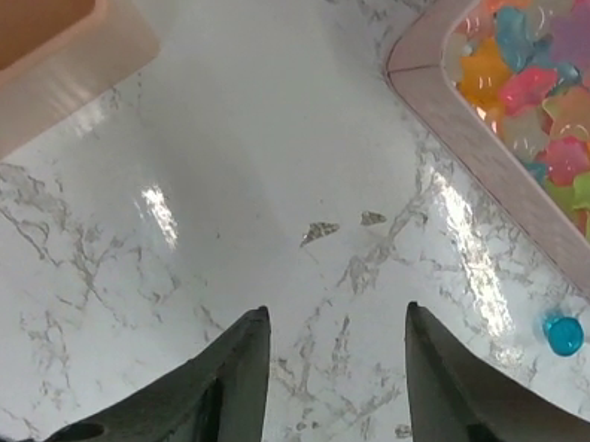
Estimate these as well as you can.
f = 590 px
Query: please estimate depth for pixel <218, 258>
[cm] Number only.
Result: 20.9
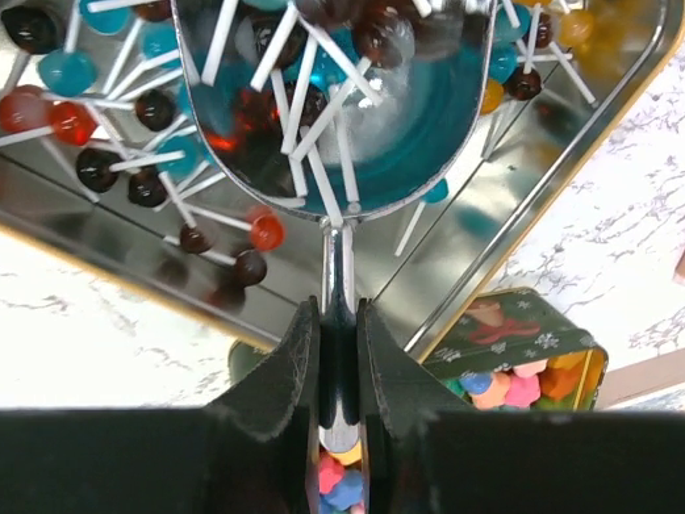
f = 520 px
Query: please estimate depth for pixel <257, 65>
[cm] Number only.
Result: 11.7
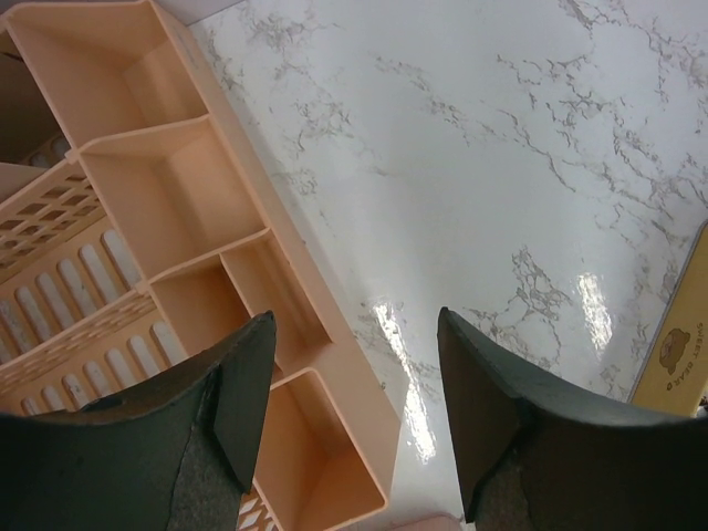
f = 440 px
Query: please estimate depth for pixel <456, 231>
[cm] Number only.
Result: 28.8
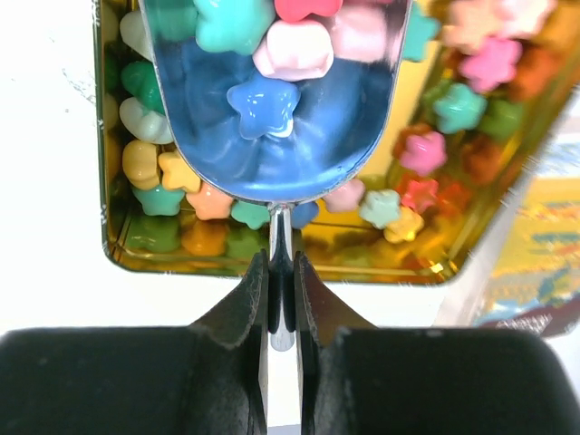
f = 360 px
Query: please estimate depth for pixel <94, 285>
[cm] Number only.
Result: 21.5
